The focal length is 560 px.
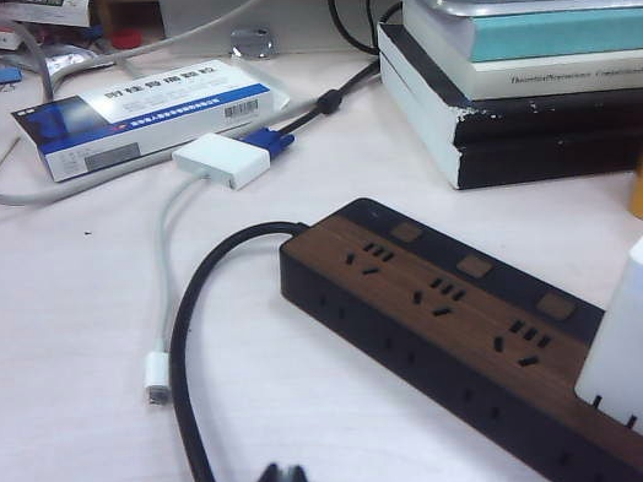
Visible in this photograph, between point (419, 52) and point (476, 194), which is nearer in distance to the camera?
point (476, 194)

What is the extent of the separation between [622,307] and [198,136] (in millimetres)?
359

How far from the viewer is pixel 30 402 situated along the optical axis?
259 mm

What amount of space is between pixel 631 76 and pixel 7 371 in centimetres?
43.2

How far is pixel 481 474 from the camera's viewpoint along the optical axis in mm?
222

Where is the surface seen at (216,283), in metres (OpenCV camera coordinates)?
(-0.060, 0.025, 0.320)

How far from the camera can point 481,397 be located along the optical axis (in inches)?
8.97

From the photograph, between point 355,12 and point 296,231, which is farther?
point 355,12

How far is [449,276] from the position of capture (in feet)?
0.896

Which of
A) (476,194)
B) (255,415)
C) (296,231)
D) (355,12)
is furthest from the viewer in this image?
(355,12)

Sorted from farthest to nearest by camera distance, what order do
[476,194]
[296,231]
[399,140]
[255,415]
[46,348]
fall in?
[399,140]
[476,194]
[296,231]
[46,348]
[255,415]

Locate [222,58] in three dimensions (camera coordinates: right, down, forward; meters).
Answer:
(-0.107, -0.198, 0.614)

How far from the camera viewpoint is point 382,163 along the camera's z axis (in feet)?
1.383

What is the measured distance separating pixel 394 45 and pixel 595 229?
0.791ft

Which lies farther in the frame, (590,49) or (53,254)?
(590,49)

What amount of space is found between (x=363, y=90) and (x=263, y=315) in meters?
0.307

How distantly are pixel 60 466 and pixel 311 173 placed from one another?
25.1 cm

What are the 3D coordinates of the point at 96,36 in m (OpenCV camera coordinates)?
(-0.259, -0.236, 0.658)

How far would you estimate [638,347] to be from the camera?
7.16 inches

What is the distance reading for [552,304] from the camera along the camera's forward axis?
10.05 inches

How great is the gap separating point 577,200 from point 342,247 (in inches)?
7.17

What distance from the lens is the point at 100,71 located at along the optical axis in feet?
1.933

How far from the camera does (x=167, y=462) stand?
232mm
